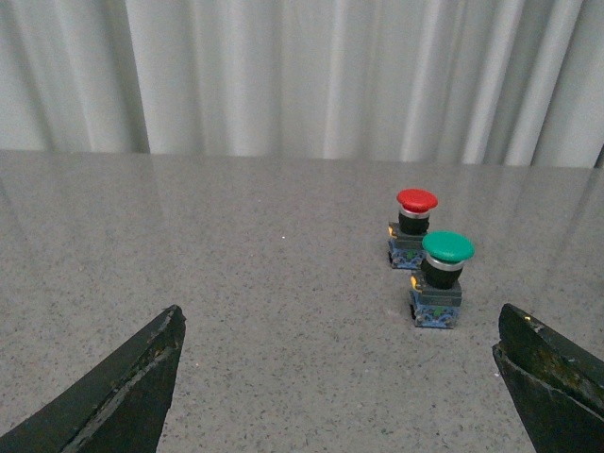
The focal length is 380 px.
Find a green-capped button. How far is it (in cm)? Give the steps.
Position in the image: (445, 245)
Edge pixels: (424, 247), (473, 247)
Span in the image = 473 − 424 = 49 px
Physical span ≈ 3.4 cm
Depth = focal length × physical span / span in the image = 380 × 3.4 / 49 = 26.4 cm
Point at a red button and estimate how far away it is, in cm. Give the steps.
Position in the image: (416, 200)
Edge pixels: (397, 201), (437, 201)
Span in the image = 437 − 397 = 40 px
Physical span ≈ 3.5 cm
Depth = focal length × physical span / span in the image = 380 × 3.5 / 40 = 33.2 cm
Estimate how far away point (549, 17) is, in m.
0.579
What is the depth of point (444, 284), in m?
0.281
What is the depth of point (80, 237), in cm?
41.9
